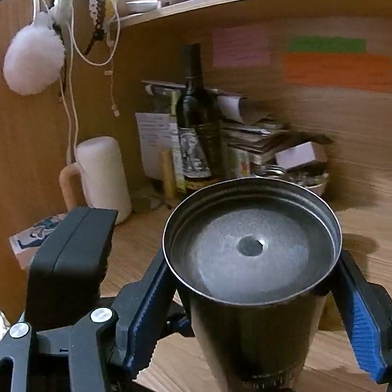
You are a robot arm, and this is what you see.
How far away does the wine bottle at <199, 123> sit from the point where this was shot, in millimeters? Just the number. 478
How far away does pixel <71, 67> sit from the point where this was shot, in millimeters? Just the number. 451
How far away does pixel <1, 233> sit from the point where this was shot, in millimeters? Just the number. 459
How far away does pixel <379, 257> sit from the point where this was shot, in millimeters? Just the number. 362
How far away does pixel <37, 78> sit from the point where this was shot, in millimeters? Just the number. 405
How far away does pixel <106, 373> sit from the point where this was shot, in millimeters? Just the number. 61
